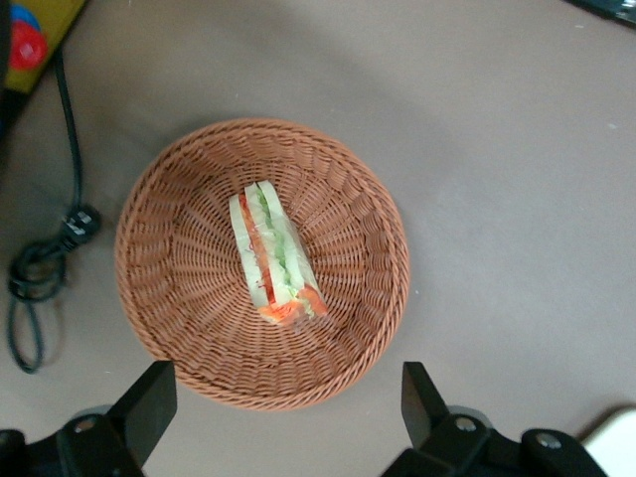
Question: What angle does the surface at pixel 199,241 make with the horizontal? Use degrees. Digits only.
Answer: 4

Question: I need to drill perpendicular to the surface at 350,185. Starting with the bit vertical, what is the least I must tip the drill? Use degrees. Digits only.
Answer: 62

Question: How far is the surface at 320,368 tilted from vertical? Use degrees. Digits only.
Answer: 27

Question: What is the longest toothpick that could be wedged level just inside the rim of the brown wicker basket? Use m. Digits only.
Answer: 0.272

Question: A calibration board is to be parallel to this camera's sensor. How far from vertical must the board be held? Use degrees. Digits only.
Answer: 80

